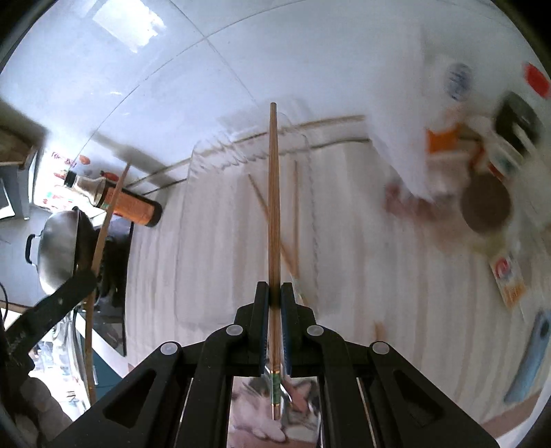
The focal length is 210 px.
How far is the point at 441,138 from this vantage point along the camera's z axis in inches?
6.11

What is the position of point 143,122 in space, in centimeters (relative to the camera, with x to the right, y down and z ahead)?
(-22.7, -19.4, 27.1)

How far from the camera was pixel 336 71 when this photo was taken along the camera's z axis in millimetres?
190

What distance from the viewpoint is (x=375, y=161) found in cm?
27.5

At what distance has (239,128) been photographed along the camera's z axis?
0.983ft

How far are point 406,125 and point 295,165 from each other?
194mm

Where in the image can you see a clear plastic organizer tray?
[241,193]

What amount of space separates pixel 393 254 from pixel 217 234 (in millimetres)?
272

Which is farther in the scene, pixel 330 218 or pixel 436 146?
pixel 330 218

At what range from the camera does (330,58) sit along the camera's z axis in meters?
0.174

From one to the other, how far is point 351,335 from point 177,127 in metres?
0.410

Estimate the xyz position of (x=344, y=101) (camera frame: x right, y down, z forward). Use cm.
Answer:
(9.4, -18.3, 23.3)

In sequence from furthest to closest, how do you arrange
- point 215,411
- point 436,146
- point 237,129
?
point 237,129 → point 436,146 → point 215,411

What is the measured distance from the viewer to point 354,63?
0.570ft

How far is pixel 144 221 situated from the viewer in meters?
0.412

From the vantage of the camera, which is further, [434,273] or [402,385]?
[434,273]

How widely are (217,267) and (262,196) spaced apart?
0.136 meters

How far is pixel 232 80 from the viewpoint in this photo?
21.4 cm

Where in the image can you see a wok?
(57, 248)

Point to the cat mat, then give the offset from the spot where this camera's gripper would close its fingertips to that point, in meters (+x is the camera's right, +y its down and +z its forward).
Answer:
(258, 414), offset (-0.029, 0.256, 0.125)
